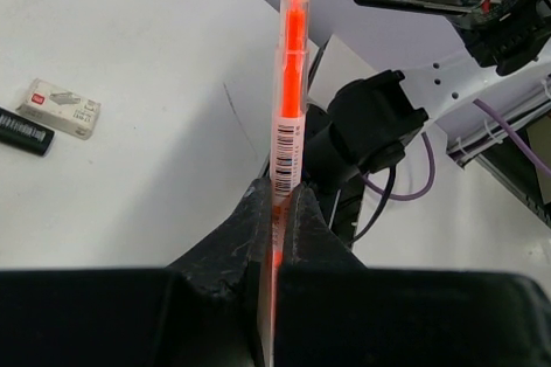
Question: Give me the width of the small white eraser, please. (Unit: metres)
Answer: 0.033 m or so.

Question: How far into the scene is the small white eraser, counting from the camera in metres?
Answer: I'd estimate 0.363 m.

